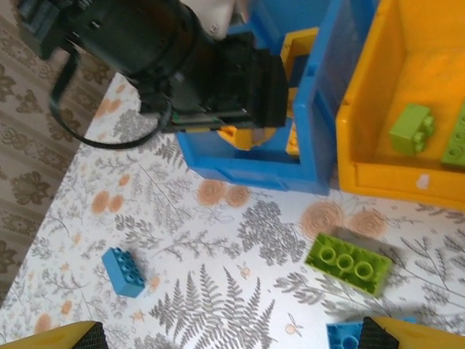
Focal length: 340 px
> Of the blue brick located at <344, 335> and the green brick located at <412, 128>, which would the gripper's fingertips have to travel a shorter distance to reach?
the blue brick
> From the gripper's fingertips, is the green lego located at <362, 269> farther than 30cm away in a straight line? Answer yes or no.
no
